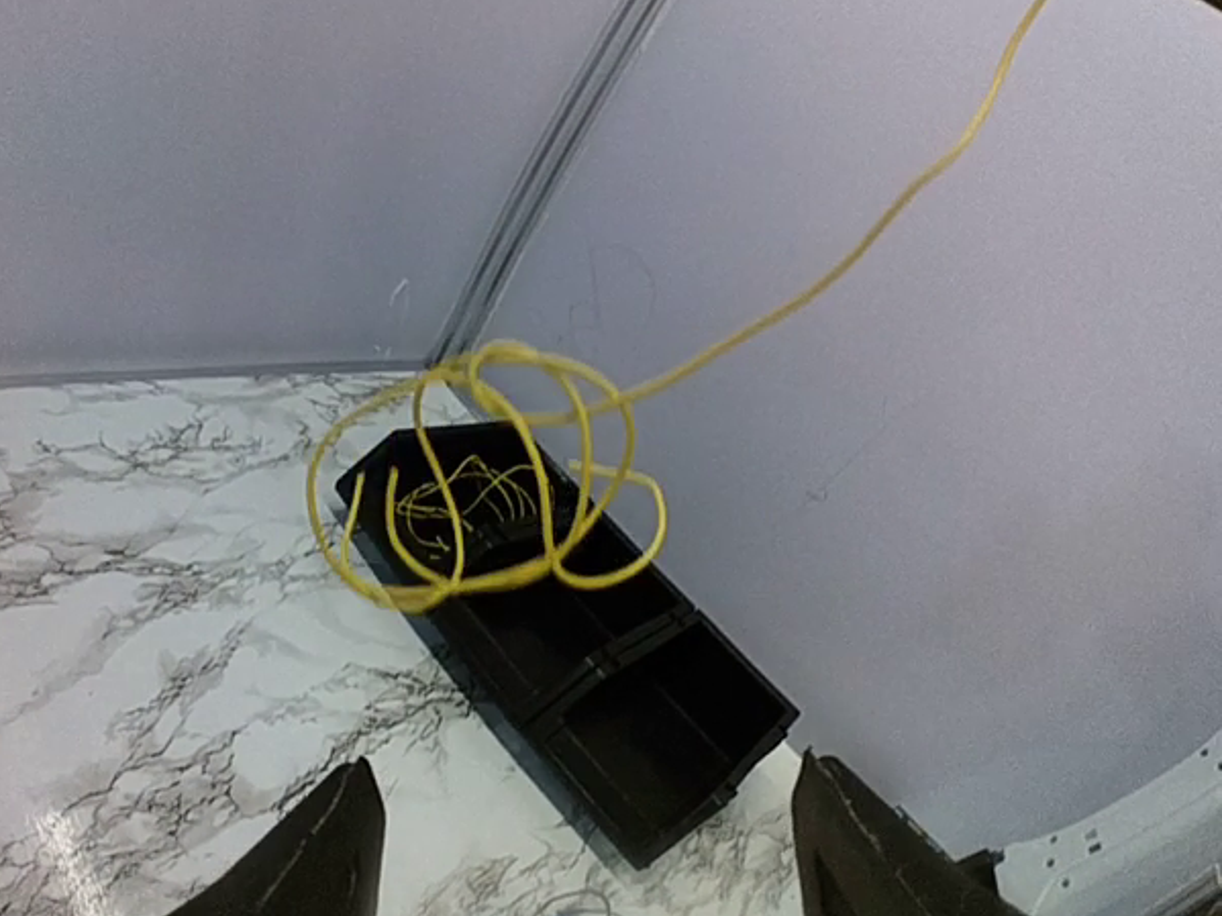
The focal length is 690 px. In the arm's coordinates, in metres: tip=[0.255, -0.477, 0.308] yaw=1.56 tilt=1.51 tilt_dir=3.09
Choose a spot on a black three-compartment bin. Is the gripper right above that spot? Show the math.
Black three-compartment bin: at (576, 684)
Going straight down, the gripper lands: below the image
Error right in the image ≈ 0.118 m
Error up in the image ≈ 0.239 m
Image right, in the arm's axes = (cos(yaw), sin(yaw)) = (cos(1.56), sin(1.56)) = (0.011, 1.000)
Image up, in the arm's axes = (-sin(yaw), cos(yaw)) = (-1.000, 0.011)
Move = error right × image right + error up × image up = 0.118 × (0.011, 1.000) + 0.239 × (-1.000, 0.011) = (-0.238, 0.121) m
New position = tip + move = (0.255, -0.477) + (-0.238, 0.121) = (0.017, -0.356) m
Distance to move = √((-0.238)² + 0.121²) = 0.267 m
Lined up (within 0.02 m)? 0.267 ≥ 0.02, so no
